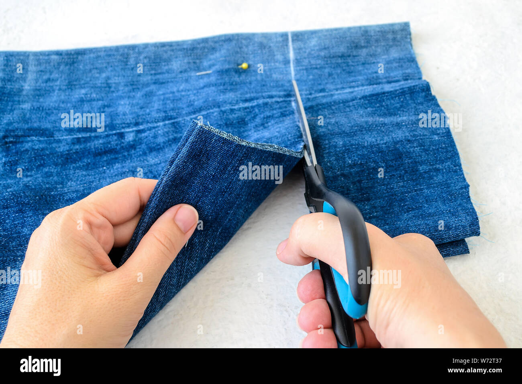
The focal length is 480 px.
<question>The scissor blade seen at (304, 128) — depth, in centimeters? Roughly is fine.</question>
<answer>Approximately 43 centimetres.</answer>
